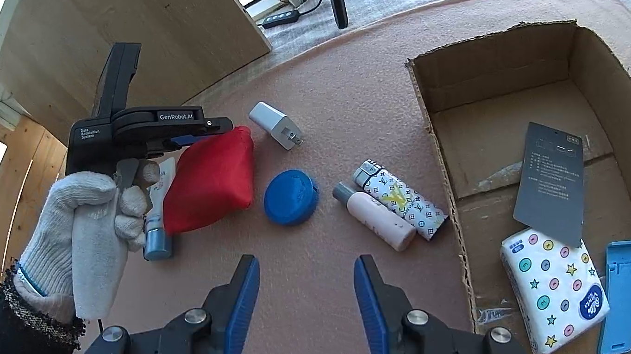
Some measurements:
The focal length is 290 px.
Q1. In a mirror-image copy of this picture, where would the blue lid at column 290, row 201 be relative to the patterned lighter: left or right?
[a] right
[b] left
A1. a

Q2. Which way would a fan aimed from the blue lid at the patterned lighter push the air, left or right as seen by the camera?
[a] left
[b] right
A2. b

